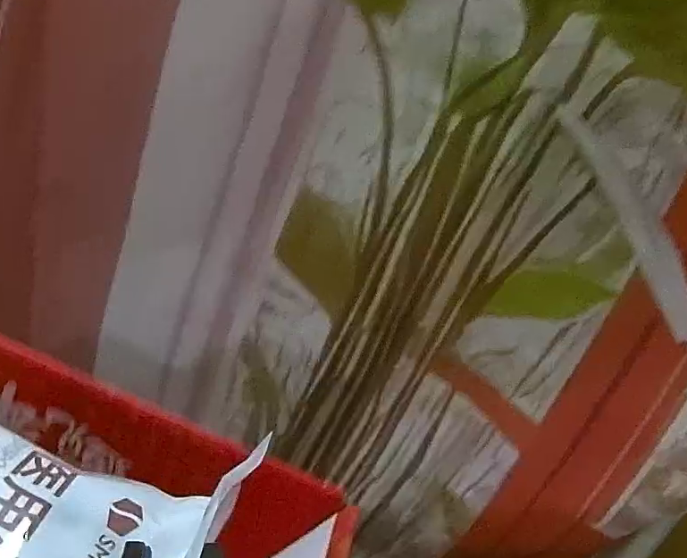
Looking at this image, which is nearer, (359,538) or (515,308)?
(515,308)

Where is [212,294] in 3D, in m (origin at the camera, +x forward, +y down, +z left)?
(0.418, 0.009, 0.083)

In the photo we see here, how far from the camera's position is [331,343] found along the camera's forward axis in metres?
0.416

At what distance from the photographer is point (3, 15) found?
13.98 inches

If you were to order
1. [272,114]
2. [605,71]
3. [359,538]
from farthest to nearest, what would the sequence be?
[359,538], [272,114], [605,71]

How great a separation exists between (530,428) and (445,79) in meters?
0.206

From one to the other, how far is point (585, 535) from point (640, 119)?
0.252 metres

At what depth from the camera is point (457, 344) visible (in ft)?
1.297

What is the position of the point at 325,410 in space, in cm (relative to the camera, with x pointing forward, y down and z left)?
(43.2, 8.6, 1.1)

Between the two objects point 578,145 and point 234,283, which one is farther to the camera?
point 234,283

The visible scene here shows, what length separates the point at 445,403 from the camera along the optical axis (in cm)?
40.8

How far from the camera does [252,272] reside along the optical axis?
0.408 meters

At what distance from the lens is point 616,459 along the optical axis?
0.369 metres

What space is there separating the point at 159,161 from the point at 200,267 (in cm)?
7.2

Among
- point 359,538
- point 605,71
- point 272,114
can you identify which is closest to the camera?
point 605,71

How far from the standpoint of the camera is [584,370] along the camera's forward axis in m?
0.372

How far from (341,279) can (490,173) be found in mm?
110

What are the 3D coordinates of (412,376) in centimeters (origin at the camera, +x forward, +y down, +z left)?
(41.0, 5.9, -4.3)

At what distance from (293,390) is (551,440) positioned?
17.1cm

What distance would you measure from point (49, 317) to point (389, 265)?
0.237 m

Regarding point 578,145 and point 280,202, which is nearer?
point 578,145

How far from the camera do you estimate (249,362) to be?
16.98 inches

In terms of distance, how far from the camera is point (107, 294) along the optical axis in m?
0.423
